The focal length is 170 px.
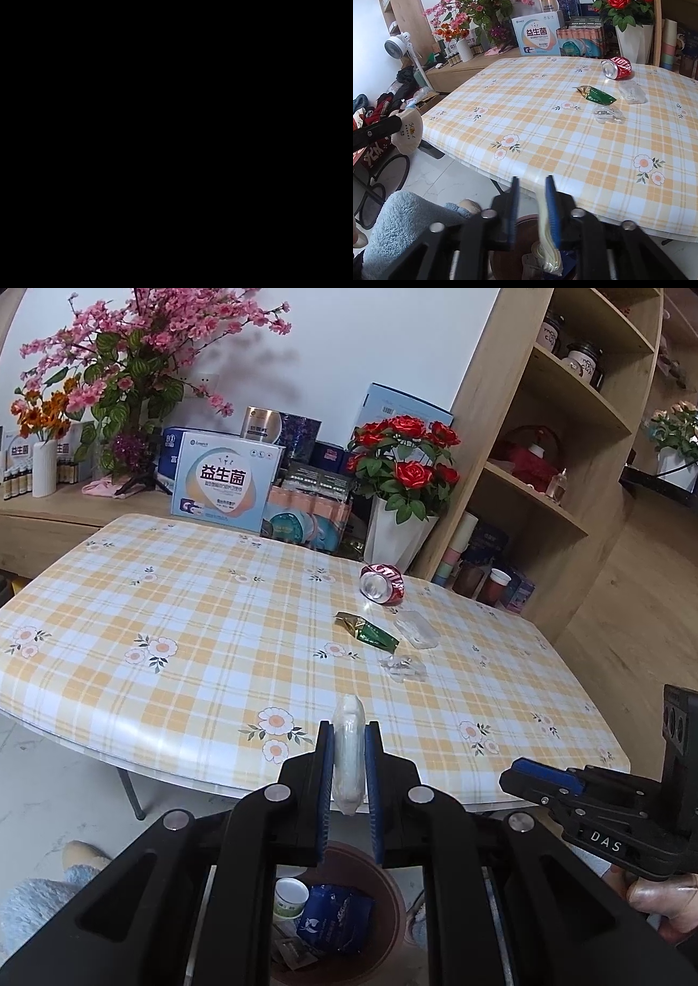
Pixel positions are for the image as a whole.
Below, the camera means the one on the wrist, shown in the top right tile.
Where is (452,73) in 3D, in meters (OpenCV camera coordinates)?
(-0.598, -0.540, 1.217)

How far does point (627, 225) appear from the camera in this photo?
0.061 m

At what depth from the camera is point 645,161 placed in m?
0.239

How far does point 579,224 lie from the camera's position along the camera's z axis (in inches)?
2.69

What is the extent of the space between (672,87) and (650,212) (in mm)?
428

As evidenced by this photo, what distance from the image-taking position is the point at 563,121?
1.183 ft

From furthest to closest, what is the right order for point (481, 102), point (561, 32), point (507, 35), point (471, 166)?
point (507, 35) → point (561, 32) → point (481, 102) → point (471, 166)

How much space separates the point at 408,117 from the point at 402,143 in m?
0.029

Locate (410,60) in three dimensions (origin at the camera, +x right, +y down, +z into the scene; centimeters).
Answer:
(-138.4, -95.1, 150.6)

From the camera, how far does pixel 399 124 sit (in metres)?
0.143

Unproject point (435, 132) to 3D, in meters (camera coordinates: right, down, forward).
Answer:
(-0.279, -0.022, 0.473)

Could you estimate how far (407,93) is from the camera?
4.765 feet

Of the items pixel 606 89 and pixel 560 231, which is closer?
pixel 560 231

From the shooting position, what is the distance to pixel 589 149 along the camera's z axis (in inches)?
11.48

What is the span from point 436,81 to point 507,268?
5.504 ft

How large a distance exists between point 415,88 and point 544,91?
173.4 cm

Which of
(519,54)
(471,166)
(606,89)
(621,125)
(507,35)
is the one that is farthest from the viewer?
(507,35)

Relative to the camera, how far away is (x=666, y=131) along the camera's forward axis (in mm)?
264

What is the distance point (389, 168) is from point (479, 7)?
1.572m

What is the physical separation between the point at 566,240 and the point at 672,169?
0.915 feet

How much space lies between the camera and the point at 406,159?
1.231m

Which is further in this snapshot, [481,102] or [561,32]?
[561,32]
